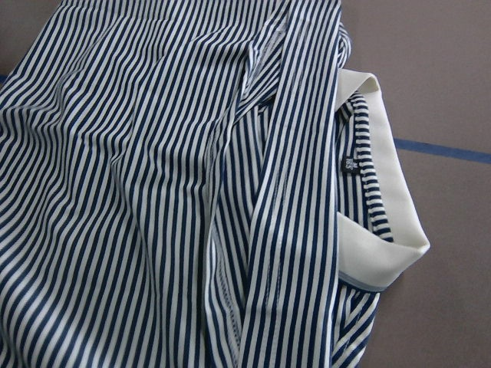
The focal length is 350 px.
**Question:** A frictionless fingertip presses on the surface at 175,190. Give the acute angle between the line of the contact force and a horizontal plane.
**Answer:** About 80°.

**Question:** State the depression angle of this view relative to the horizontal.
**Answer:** About 61°.

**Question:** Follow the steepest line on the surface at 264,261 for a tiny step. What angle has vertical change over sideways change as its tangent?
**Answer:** About 17°.

